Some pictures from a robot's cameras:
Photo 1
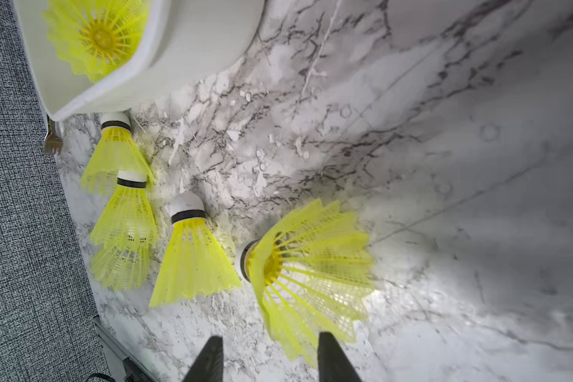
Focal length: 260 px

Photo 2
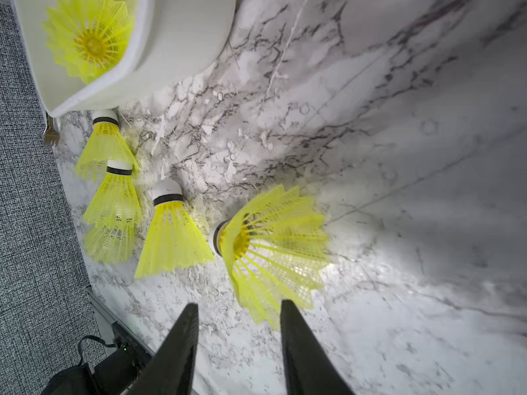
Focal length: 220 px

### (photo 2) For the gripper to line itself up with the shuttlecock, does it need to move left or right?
Left

